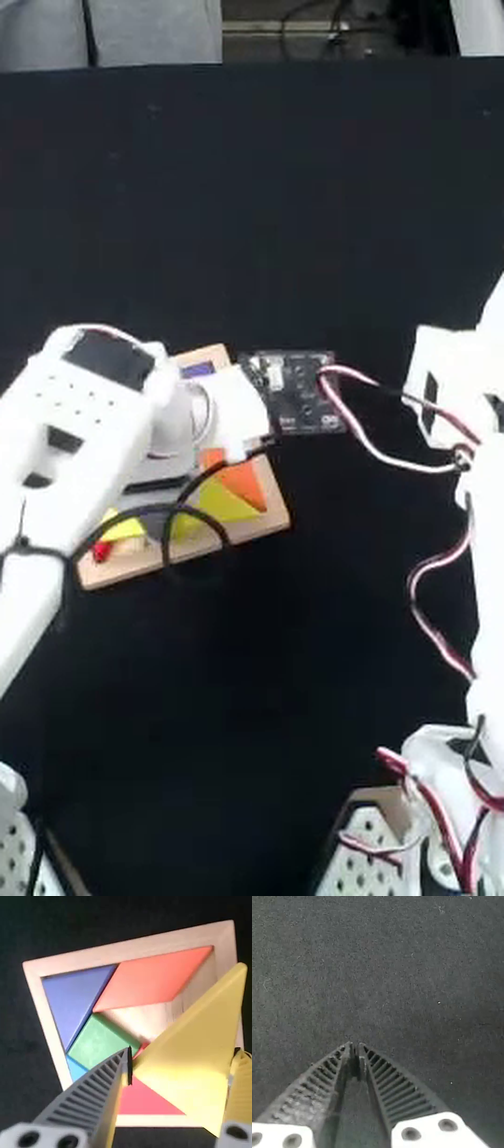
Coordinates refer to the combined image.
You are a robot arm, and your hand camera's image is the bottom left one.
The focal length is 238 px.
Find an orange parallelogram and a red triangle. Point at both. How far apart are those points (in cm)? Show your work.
Orange parallelogram: pixel (154, 977), depth ≈ 13.3 cm
Red triangle: pixel (146, 1097), depth ≈ 16.0 cm
Offset in the image plane ≈ 7.6 cm
Depth offset = 16.0 - 13.3 = 2.7 cm
Total distance = √(offset in the image plane² + depth offset²) = √(7.6² + 2.7²) = 8.1 cm
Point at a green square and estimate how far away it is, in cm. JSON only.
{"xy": [96, 1048], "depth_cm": 15.4}
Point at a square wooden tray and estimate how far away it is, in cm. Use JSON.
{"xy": [125, 948], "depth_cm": 13.2}
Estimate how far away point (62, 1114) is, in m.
0.08
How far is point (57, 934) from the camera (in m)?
0.14
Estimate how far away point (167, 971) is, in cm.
13.1
